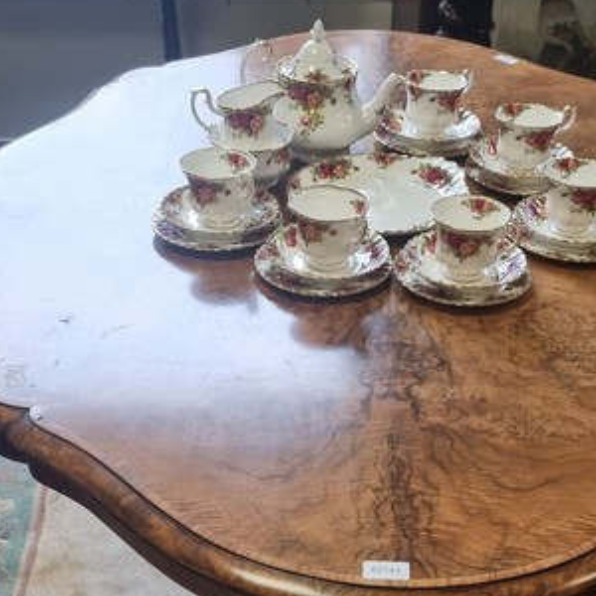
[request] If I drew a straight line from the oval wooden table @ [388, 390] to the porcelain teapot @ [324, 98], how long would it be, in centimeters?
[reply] Approx. 51 cm
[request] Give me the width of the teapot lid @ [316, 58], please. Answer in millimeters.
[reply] Approx. 73 mm
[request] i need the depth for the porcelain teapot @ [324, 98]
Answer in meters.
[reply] Approx. 1.89 m
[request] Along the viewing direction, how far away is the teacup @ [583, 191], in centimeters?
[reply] Approx. 176 cm
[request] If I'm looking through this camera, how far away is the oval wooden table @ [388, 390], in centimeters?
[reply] Approx. 156 cm
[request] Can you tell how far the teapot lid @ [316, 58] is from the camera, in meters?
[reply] Approx. 1.88 m
